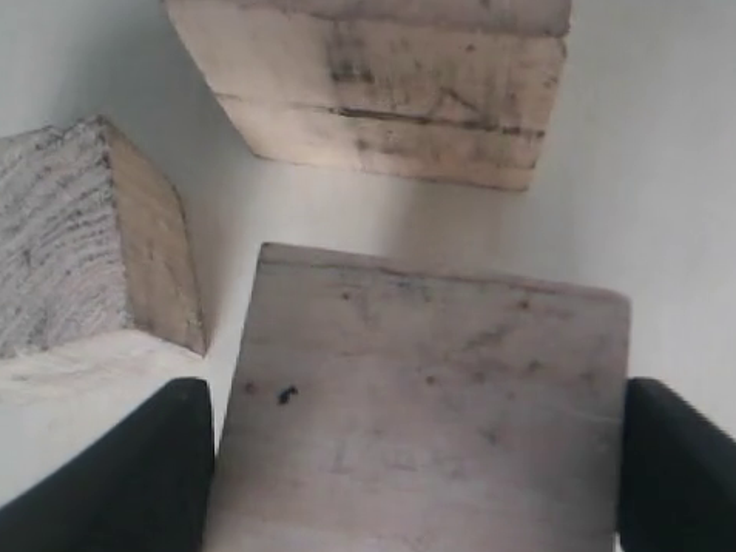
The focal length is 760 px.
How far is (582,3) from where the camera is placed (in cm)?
21.7

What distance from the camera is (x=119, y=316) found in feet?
0.535

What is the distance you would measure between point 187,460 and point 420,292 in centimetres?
4.1

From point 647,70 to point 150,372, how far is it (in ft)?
0.523

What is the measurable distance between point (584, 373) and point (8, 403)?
0.155 m

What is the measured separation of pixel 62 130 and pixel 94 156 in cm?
1.2

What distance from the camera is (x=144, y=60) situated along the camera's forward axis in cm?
22.7

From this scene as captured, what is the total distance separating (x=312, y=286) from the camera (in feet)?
0.393

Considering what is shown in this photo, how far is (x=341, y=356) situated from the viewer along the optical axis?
0.382ft

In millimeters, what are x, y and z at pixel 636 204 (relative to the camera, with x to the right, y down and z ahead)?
(73, -19, 202)

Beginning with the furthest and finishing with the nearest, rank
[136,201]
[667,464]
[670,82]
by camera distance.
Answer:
[670,82] → [136,201] → [667,464]

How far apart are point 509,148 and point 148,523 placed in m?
0.121

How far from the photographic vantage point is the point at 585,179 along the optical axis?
20.5cm

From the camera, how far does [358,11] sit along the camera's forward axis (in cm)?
14.2

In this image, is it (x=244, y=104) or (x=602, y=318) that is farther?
(x=244, y=104)

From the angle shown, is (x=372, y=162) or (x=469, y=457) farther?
(x=372, y=162)

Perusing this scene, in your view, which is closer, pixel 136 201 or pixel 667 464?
pixel 667 464

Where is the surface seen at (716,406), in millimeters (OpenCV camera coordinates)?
(87, 32, 189)

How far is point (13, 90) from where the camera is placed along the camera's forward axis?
0.229 metres

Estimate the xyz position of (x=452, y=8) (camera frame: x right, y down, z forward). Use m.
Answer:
(0.016, -0.051, 0.141)

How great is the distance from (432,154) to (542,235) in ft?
0.124

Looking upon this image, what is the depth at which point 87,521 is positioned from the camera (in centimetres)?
8.1

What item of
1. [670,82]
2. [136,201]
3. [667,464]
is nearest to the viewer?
[667,464]
